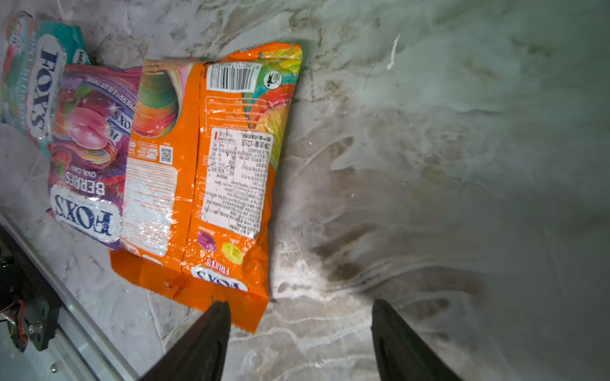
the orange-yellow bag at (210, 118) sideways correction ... Left: 62 millimeters.
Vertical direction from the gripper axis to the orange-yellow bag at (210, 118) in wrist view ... Up.
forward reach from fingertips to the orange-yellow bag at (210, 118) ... 86 millimeters.
